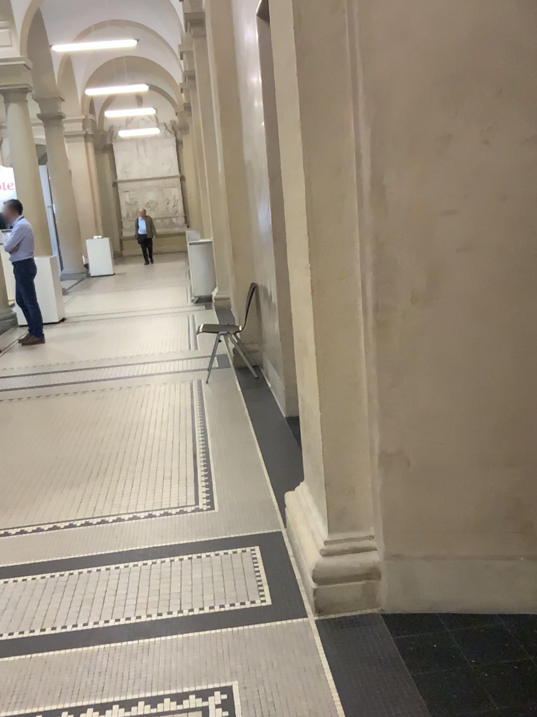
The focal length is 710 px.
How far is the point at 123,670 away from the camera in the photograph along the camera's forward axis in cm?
238

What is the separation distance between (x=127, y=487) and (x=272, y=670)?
6.16 ft

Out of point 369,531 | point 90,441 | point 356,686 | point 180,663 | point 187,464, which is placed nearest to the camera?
point 356,686

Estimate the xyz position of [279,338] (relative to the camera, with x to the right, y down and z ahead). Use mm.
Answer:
(75, -133, 4726)

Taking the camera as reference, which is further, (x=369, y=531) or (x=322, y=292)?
(x=369, y=531)

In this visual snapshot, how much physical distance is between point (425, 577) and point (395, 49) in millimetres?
1808

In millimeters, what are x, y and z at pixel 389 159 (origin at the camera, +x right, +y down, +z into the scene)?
(389, -641, 2289)

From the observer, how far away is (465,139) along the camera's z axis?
2.25 m

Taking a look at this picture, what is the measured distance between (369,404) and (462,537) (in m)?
0.58

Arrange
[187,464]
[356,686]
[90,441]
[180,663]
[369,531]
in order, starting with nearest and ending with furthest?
1. [356,686]
2. [180,663]
3. [369,531]
4. [187,464]
5. [90,441]

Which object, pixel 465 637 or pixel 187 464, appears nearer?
pixel 465 637

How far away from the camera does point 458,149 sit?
225 cm

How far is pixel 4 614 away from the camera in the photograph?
2.81 meters

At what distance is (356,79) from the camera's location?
2270mm

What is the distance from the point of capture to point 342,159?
2.40 meters

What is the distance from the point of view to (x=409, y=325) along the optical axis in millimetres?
2395

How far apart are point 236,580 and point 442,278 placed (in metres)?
1.48

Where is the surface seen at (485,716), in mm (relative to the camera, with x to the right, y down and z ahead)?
(625, 1034, 2063)

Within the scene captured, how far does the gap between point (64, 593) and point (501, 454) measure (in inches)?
72.1

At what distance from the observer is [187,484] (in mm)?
3986

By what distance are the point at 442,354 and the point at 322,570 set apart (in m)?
0.92

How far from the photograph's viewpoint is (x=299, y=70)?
7.66ft

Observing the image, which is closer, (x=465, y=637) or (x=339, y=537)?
(x=465, y=637)
